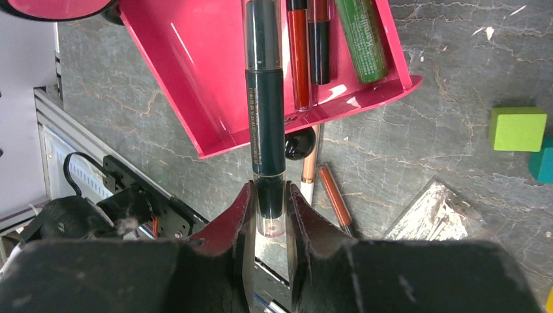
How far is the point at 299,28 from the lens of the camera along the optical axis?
0.582ft

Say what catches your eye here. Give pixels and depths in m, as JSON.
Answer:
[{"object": "slim dark cosmetic tube", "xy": [264, 98], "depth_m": 0.120}, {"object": "open pink drawer", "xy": [195, 78], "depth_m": 0.237}]

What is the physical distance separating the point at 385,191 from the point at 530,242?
0.112 metres

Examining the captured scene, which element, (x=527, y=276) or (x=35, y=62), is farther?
(x=35, y=62)

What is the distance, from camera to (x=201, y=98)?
242mm

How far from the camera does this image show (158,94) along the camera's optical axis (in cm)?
36.8

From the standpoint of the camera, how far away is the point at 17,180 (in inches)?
23.46

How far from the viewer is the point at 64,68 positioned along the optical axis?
1.492 feet

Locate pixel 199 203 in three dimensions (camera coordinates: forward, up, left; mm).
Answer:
(402, -65, 107)

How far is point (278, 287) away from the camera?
38.1cm

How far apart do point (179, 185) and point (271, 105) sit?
328 mm

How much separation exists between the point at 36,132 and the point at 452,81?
0.719 metres

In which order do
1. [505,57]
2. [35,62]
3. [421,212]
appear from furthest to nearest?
[35,62] > [421,212] > [505,57]

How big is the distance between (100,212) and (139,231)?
143 mm

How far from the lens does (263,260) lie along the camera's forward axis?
1.237 feet

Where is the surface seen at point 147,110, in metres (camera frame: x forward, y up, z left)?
(0.390, 0.065, 0.178)

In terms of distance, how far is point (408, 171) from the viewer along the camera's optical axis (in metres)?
0.247
